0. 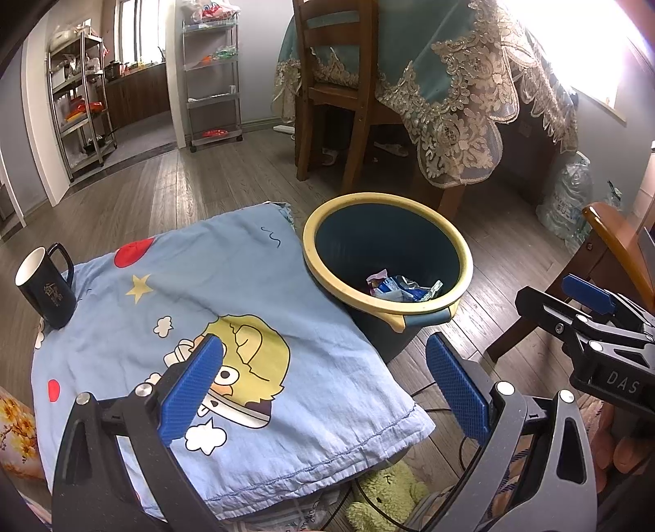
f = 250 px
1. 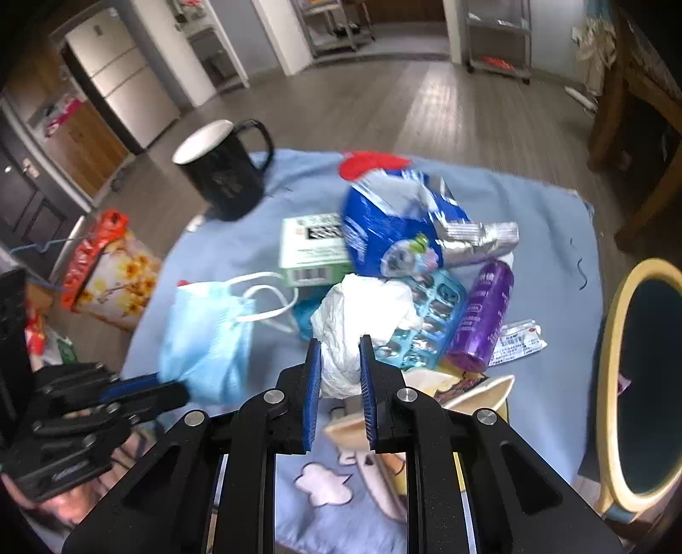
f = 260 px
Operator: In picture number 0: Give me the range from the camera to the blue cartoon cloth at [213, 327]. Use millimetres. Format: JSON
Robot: {"answer_mm": 280}
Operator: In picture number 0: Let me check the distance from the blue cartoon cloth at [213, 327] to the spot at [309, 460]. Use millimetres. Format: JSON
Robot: {"answer_mm": 189}
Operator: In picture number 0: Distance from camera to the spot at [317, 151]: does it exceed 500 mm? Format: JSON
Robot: {"answer": true}
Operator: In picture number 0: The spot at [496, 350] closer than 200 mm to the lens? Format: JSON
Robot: {"answer": false}
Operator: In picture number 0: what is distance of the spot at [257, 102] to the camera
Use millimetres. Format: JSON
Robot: {"answer_mm": 1438}
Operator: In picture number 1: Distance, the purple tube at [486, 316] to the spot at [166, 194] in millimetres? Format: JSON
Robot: {"answer_mm": 1336}
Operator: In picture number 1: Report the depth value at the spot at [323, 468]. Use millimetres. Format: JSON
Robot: {"answer_mm": 164}
